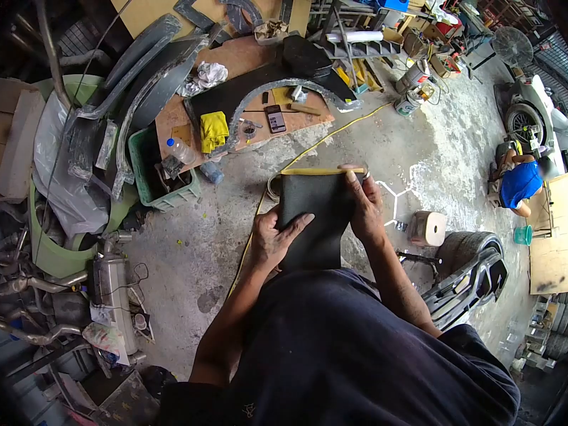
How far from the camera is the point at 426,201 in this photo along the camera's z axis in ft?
5.07

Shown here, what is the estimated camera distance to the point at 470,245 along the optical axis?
1197 millimetres

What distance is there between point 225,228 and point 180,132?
0.69m

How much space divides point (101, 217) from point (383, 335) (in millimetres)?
1551

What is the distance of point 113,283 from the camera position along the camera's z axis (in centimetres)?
109.6

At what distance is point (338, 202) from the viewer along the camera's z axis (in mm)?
365

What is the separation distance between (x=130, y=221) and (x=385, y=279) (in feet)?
5.43

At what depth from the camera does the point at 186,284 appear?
139.4 centimetres

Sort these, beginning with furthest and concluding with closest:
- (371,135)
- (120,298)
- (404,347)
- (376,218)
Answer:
(371,135) → (120,298) → (376,218) → (404,347)

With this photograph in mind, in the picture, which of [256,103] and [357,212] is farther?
[256,103]

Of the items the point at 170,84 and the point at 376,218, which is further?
the point at 170,84

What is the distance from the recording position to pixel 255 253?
0.36m

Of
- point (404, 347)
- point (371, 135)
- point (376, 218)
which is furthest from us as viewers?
point (371, 135)

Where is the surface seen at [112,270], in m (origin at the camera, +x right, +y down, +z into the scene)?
(-1.172, 0.390, 1.102)

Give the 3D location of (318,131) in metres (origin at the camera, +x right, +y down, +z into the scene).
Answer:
(0.250, -0.601, 1.528)

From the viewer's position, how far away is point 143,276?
4.561ft

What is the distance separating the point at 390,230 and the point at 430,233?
0.33 metres

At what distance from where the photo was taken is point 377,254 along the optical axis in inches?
14.14

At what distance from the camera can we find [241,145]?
1038mm

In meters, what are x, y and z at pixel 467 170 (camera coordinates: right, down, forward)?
(1.919, -0.450, 1.647)

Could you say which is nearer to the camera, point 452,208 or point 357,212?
point 357,212

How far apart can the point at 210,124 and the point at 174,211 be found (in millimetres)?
739

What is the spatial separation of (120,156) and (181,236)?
0.73 metres
